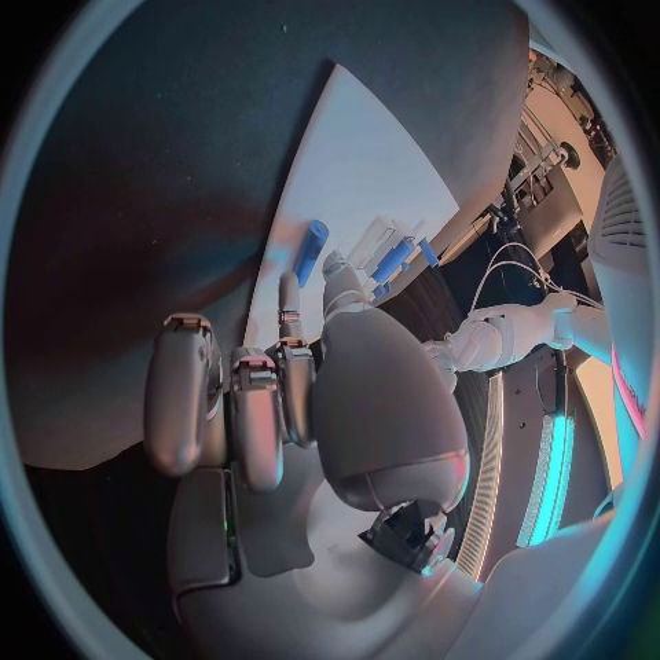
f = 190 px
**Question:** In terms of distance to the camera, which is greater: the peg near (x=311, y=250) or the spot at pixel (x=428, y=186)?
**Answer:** the spot at pixel (x=428, y=186)

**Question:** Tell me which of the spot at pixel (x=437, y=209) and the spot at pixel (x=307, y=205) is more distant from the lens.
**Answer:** the spot at pixel (x=437, y=209)

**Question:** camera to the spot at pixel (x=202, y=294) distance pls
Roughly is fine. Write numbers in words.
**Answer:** one hundred twelve millimetres

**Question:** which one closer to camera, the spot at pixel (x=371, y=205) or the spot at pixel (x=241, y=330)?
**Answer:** the spot at pixel (x=371, y=205)

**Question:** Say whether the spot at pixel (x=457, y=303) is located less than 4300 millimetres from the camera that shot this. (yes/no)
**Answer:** yes

